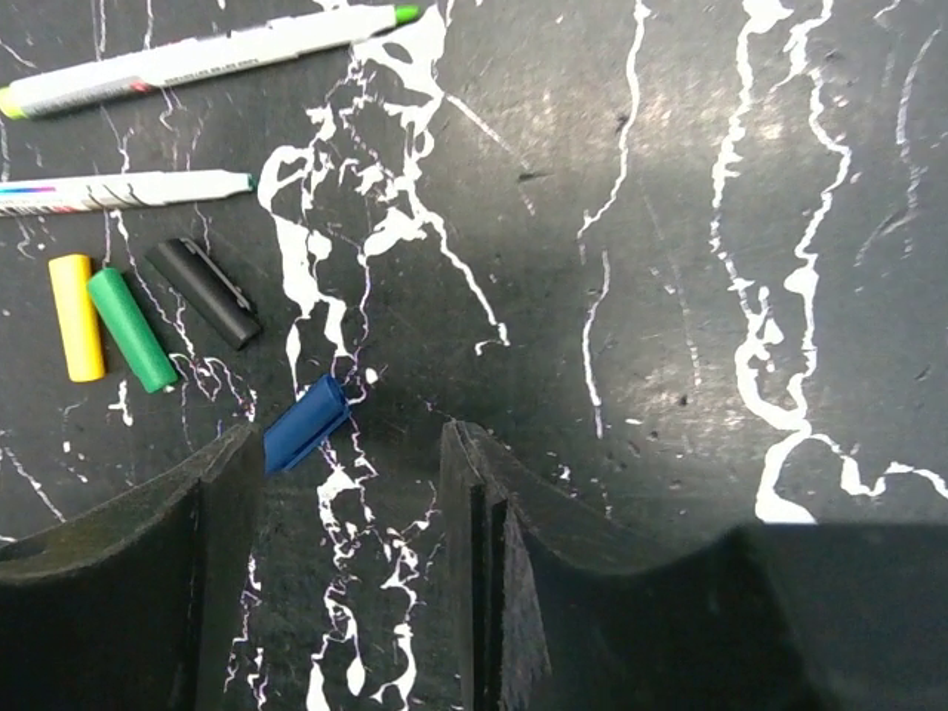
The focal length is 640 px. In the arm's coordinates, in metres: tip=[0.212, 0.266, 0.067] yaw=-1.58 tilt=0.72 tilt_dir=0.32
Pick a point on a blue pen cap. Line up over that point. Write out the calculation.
Blue pen cap: pixel (317, 414)
Going straight down, the gripper lands at: (403, 384)
Gap right in the picture ≈ -0.025 m
Gap up in the picture ≈ -0.009 m
Picture right, in the arm's axes = (cos(yaw), sin(yaw)) = (cos(-1.58), sin(-1.58)) = (-0.009, -1.000)
Picture up, in the arm's axes = (-sin(yaw), cos(yaw)) = (1.000, -0.009)
Move = gap right * picture right + gap up * picture up = -0.025 * (-0.009, -1.000) + (-0.009) * (1.000, -0.009) = (-0.009, 0.025) m
Goal = tip + move = (0.212, 0.266) + (-0.009, 0.025) = (0.203, 0.291) m
Length of the move = sqrt((-0.009)^2 + 0.025^2) = 0.027 m
Lined up before the move (within 0.02 m)? 0.027 >= 0.02, so no
